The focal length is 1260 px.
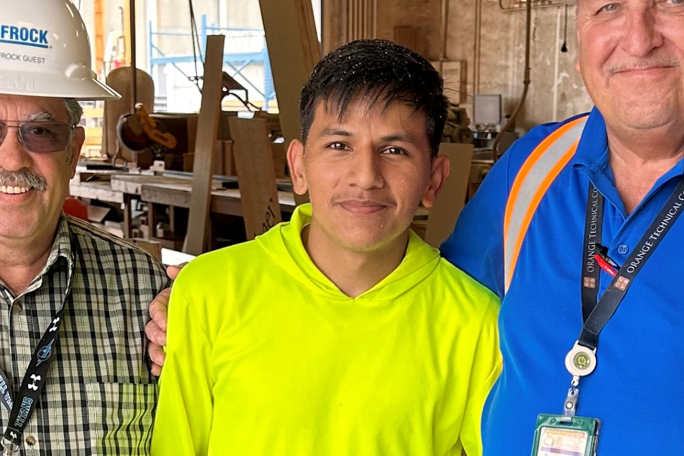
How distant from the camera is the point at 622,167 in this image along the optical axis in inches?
73.1

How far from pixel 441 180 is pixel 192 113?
43.2ft

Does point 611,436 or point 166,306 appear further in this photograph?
point 166,306

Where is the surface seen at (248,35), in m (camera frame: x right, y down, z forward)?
(-1.58, -3.28, 21.61)

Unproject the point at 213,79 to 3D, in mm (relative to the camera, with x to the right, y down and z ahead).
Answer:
(-617, -711, 6083)

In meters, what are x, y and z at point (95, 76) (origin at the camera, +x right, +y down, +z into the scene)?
(-0.42, -0.25, 2.14)

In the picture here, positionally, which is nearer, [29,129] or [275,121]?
[29,129]

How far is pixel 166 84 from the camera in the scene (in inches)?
834

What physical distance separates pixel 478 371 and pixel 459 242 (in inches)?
10.3

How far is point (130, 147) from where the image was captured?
9.63 metres

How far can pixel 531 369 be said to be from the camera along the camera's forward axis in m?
1.76

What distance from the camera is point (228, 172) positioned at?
31.7 feet

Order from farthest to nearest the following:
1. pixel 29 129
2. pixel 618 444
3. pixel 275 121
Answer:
1. pixel 275 121
2. pixel 29 129
3. pixel 618 444

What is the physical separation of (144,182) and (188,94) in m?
11.3

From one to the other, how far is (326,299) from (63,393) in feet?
1.50

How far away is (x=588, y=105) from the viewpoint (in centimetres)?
1495

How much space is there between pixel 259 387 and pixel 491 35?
15.8 meters

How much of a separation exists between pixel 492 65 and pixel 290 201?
986cm

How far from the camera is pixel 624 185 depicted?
1.85m

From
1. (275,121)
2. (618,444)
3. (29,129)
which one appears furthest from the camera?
(275,121)

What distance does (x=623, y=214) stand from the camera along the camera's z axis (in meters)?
1.80

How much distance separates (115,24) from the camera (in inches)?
767

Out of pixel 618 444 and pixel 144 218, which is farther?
pixel 144 218
